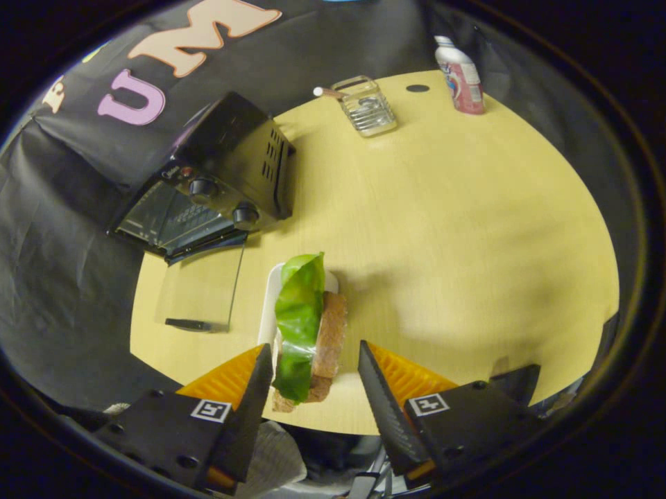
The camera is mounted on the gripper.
Question: Would the spot at pixel (441, 172) be farther from the viewpoint than the round yellow table at (455, 229)?
Answer: Yep.

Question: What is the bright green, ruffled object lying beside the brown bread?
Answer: It appears to be a leaf of lettuce.

Question: Need depth of the black toaster oven at (219, 177) from the camera. Say it as you would aloud.
Answer: Nine inches.

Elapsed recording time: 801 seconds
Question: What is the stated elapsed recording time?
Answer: The stated elapsed recording time is 801 seconds.

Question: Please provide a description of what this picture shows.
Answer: A wide-angle view shows a two-jawed gripper over a pale yellow tabletop holding bread with a green leaf, a black toaster oven with its door open, a wire basket and a pink and white bottle, with dark sheeting and large letters behind.

